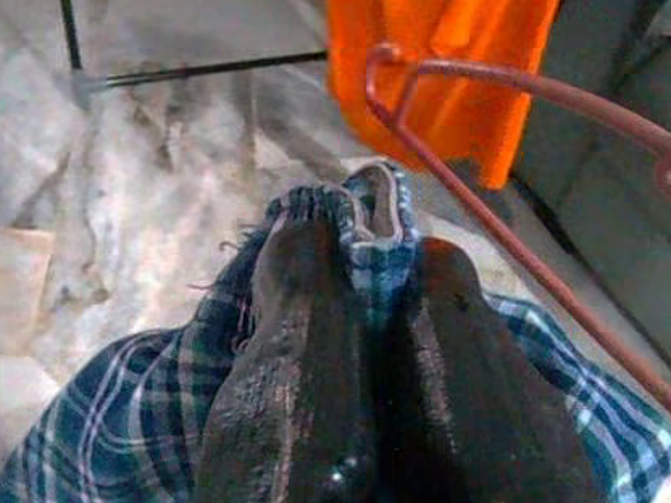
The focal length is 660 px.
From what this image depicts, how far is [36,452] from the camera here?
16.1cm

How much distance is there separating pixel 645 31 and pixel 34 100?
96.0cm

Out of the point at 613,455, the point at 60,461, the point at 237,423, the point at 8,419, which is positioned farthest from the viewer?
the point at 8,419

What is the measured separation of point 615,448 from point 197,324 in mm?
80

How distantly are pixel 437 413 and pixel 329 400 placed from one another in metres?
0.011

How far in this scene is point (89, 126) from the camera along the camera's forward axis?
108.0cm

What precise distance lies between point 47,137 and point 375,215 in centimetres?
108.0

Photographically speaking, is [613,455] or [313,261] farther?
[613,455]

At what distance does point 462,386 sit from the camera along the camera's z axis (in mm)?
64

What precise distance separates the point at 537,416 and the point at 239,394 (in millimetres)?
28

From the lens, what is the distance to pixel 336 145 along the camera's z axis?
1.200m

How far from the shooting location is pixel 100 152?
3.445 ft

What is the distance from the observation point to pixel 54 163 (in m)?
1.012

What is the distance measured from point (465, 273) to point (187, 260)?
2.985 ft

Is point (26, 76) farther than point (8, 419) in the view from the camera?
Yes

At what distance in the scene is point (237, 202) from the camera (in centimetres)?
105.5

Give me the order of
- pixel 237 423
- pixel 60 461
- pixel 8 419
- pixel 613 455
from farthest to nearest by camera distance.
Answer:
pixel 8 419
pixel 60 461
pixel 613 455
pixel 237 423

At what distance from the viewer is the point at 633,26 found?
919mm

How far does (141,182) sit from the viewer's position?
3.378ft

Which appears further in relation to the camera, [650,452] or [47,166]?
[47,166]

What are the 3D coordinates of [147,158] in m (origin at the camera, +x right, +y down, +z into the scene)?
(-0.310, -0.153, 1.065)

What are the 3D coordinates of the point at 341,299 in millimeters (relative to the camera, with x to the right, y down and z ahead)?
(1, 5, 73)

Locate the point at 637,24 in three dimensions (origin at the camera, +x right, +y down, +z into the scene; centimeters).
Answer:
(42.3, -31.8, 91.0)
